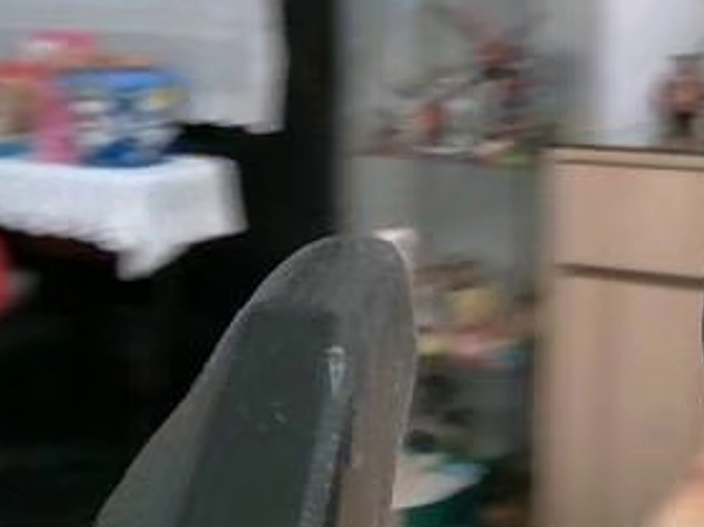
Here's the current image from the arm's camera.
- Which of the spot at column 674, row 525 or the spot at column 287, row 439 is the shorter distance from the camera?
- The spot at column 287, row 439
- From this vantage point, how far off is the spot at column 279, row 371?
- Approximately 2.8 inches
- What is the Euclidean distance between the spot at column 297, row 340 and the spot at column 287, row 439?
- Approximately 0.4 inches
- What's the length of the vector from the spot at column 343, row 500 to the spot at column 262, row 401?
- Approximately 0.4 inches
